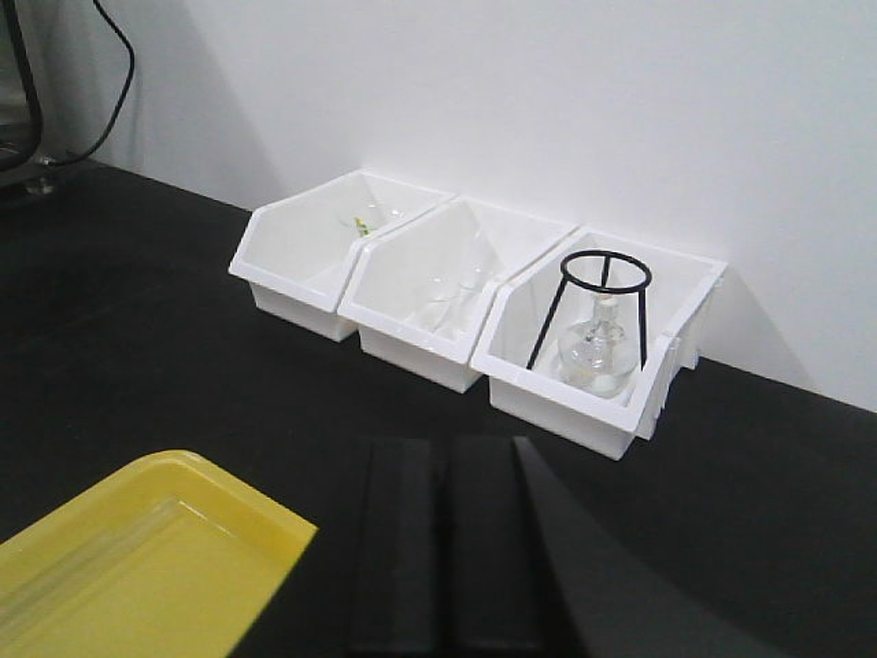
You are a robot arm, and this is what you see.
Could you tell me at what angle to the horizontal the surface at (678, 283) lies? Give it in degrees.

67 degrees

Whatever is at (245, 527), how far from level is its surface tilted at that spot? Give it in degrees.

74 degrees

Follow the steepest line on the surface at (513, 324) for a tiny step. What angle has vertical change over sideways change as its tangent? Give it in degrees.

82 degrees

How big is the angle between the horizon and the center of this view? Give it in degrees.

32 degrees

